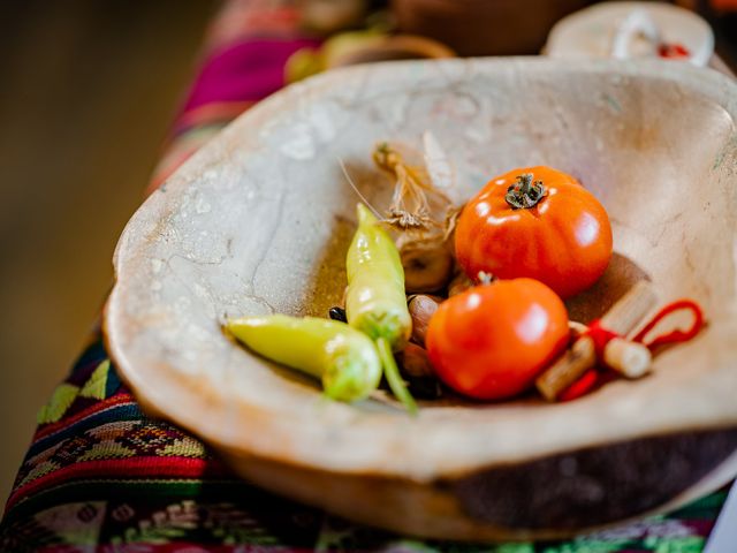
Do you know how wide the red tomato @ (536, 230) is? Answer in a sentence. A gripper closing on the red tomato @ (536, 230) needs an opening of about 79 millimetres.
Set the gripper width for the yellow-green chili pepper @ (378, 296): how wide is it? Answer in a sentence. The true width of the yellow-green chili pepper @ (378, 296) is 29 millimetres.
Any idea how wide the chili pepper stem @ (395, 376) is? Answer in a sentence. The width of the chili pepper stem @ (395, 376) is 6 millimetres.
